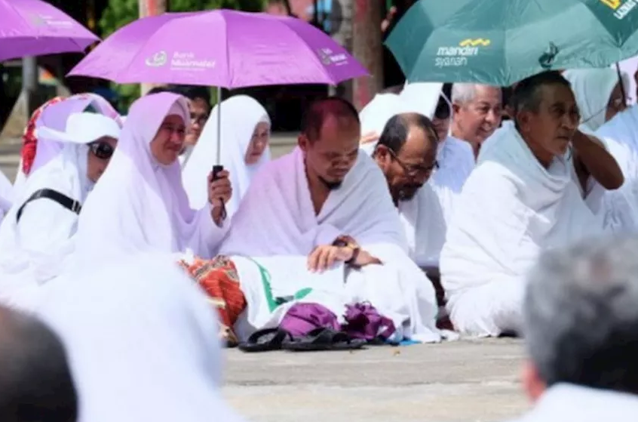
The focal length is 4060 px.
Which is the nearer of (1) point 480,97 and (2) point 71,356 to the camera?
(2) point 71,356

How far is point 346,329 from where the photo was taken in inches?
678

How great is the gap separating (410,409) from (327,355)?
2.96 m

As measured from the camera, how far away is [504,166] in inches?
670

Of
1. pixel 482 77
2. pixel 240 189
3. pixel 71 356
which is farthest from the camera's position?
pixel 240 189

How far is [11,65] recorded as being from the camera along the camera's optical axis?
52258 mm

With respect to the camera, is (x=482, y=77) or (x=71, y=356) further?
(x=482, y=77)

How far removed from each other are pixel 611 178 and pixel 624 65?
438 centimetres

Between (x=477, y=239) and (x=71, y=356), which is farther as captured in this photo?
(x=477, y=239)

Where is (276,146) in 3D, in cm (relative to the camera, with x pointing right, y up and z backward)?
(-45, 69, -4299)

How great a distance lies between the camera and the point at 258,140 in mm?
19634

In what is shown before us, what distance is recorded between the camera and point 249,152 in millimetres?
19571

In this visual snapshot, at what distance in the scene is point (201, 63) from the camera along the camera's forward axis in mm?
17029

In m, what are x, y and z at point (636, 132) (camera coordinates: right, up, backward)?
(1.47, 0.36, -18.86)

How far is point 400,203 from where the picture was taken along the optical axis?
19.2 meters

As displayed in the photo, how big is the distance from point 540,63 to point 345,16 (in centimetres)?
1042

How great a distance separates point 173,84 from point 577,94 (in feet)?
7.57

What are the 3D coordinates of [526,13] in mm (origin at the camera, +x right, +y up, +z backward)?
(848, 809, -16639)

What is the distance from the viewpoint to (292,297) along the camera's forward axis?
17.3m

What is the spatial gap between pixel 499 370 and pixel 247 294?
192cm

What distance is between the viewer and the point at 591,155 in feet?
57.2

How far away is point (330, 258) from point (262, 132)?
227 centimetres

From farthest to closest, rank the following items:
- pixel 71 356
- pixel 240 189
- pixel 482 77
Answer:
pixel 240 189, pixel 482 77, pixel 71 356
